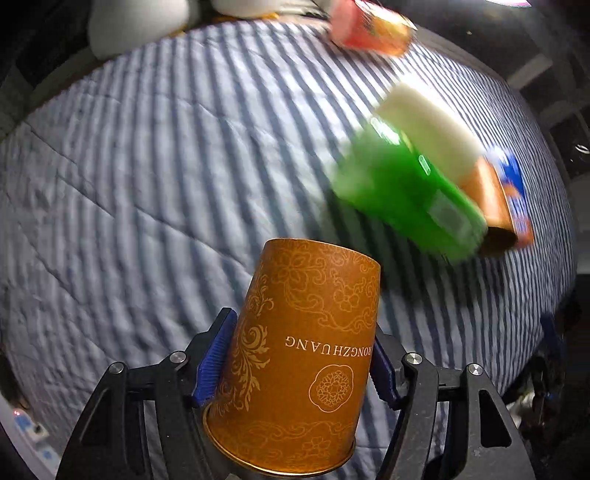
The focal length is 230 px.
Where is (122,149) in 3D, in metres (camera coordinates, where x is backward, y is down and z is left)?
(-0.140, -0.089, 0.152)

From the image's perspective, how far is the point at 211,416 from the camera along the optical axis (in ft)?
0.23

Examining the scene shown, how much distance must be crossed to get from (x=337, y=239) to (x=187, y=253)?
10.7 cm

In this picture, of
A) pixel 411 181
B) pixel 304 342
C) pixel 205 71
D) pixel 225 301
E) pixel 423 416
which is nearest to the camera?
pixel 423 416

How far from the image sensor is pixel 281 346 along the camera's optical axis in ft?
0.23

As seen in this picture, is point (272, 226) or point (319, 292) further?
point (272, 226)

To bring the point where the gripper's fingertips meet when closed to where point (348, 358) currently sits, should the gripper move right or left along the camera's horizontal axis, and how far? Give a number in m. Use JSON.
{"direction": "right", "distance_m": 0.018}

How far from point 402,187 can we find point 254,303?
0.10 m

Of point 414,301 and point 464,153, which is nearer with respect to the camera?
point 464,153

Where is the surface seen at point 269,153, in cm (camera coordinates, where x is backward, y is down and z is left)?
(-16.3, -7.6, 2.1)

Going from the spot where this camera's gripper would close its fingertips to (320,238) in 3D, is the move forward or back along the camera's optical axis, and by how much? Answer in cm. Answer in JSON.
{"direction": "forward", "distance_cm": 3.0}

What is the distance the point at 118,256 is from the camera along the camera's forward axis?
13.1 centimetres

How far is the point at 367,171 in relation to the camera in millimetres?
128

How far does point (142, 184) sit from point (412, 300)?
236 mm

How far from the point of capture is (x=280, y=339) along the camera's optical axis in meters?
0.07

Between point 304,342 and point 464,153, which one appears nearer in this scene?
point 304,342

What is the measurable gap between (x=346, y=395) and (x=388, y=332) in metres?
0.11

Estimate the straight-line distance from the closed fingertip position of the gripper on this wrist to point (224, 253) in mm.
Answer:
61

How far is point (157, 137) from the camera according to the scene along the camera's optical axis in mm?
148

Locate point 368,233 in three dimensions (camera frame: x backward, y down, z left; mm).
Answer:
(-168, -14, -55)

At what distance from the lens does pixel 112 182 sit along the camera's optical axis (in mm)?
136

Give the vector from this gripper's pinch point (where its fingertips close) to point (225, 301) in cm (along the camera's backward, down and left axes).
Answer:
(-1.2, -0.1, 4.6)

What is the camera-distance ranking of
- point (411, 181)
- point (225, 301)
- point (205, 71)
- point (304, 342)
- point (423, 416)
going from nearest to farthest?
point (423, 416) → point (304, 342) → point (411, 181) → point (225, 301) → point (205, 71)

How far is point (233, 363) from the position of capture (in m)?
0.07

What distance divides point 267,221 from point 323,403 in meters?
0.12

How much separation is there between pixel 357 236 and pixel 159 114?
20.4cm

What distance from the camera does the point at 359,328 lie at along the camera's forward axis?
2.97 inches
